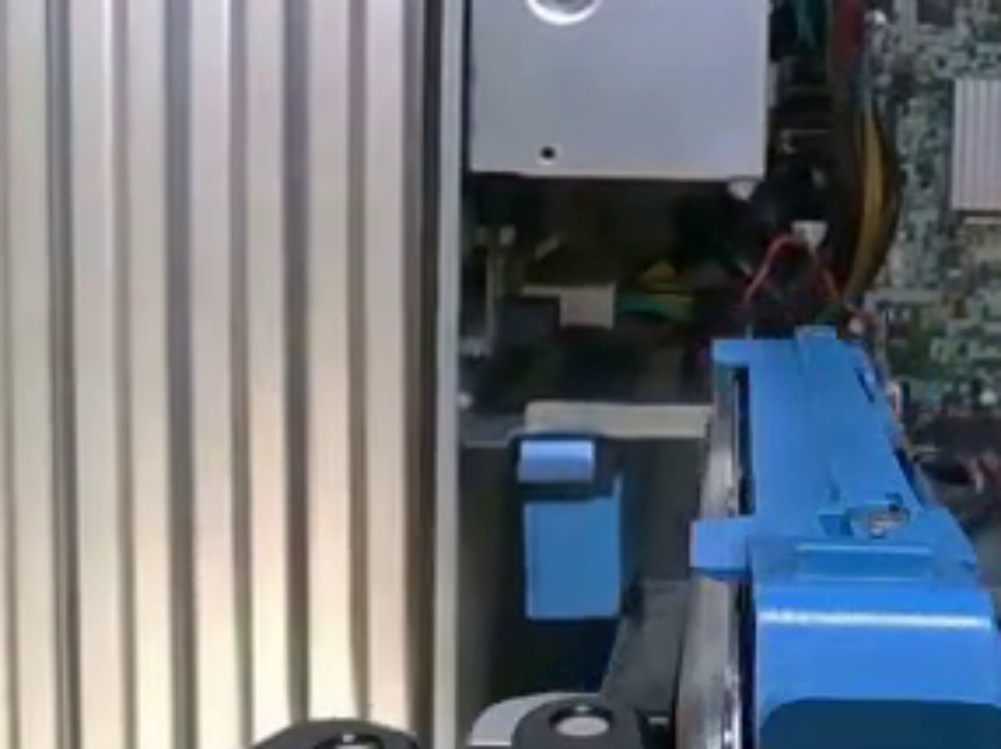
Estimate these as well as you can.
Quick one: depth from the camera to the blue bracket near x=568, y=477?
30.6 cm
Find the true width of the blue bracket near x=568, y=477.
2.2 cm
